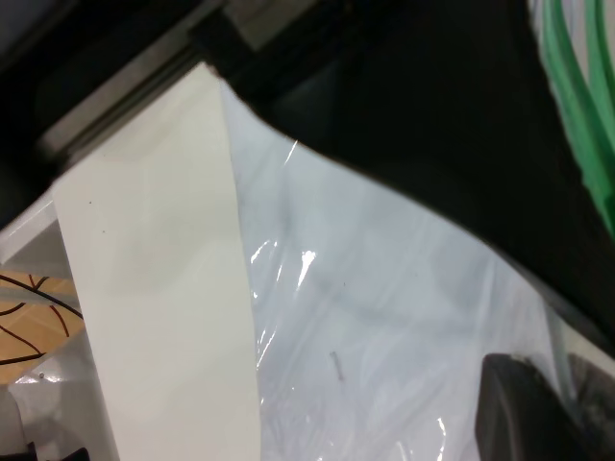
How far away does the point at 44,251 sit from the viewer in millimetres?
1015

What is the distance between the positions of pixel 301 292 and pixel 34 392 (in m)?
0.62

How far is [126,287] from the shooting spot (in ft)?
1.21

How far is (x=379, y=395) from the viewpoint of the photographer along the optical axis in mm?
267

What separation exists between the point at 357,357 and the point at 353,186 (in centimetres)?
8.4

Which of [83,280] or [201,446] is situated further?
[83,280]

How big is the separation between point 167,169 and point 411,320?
18.5 cm

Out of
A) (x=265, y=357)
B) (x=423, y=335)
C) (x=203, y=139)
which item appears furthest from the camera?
(x=203, y=139)

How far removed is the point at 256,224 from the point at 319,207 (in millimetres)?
41

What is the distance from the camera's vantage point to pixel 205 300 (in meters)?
0.33

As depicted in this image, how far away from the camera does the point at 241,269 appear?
0.32 metres

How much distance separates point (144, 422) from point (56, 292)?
3.015 ft

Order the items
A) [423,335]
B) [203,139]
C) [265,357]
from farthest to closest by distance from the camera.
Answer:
[203,139]
[265,357]
[423,335]

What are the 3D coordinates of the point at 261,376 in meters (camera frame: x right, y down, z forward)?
(-0.021, 0.073, 0.304)

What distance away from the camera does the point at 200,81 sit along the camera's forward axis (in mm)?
362

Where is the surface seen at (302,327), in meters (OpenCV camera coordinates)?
(0.000, 0.046, 0.295)

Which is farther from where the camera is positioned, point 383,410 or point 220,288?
point 220,288

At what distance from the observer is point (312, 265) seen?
298mm

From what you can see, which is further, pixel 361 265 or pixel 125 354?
pixel 125 354

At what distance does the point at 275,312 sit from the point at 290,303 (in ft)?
0.04

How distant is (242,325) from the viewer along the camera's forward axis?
0.32 meters

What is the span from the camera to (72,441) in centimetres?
73.0

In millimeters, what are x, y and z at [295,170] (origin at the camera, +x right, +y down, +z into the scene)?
(-4, -35, 314)
